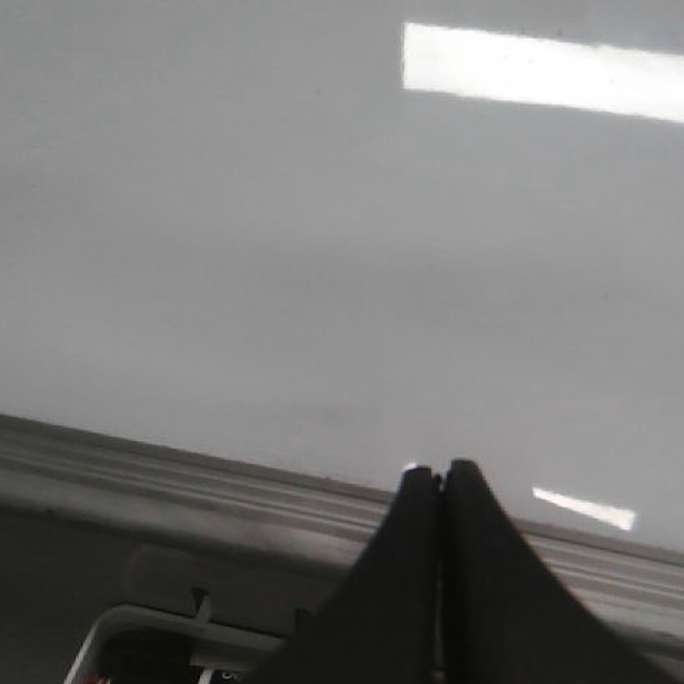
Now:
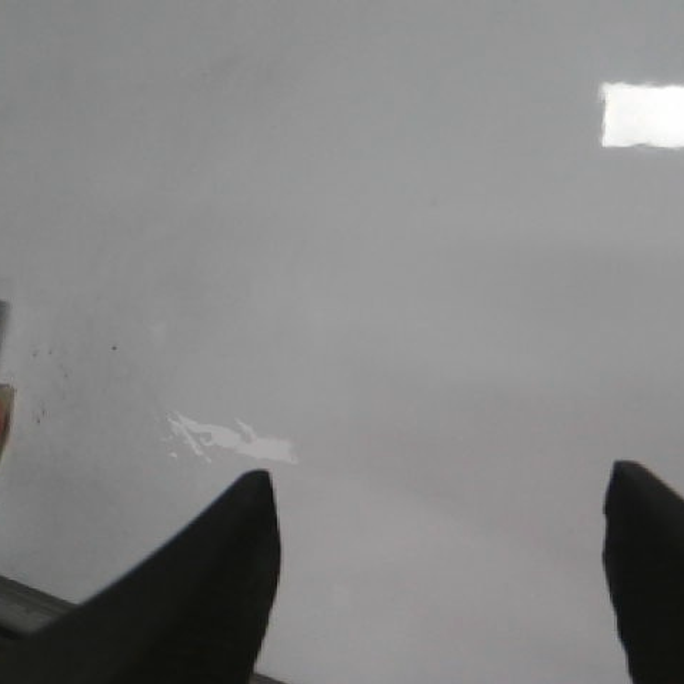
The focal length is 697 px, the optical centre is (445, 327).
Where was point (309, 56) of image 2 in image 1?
out of view
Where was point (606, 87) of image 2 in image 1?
out of view
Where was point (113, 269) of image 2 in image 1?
out of view
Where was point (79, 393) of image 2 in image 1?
out of view
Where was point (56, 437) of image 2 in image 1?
out of view
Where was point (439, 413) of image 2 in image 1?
out of view
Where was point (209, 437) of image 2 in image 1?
out of view
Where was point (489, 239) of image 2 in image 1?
out of view
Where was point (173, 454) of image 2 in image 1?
out of view
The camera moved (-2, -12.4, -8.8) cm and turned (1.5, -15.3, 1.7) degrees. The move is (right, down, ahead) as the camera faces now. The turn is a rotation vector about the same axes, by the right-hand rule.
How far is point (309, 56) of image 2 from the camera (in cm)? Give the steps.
In image 1: out of view, so can't triangulate
Depth by eye ≈ 33.4 cm
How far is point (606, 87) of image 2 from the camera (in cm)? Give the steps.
In image 1: out of view, so can't triangulate
Depth by eye ≈ 28.9 cm
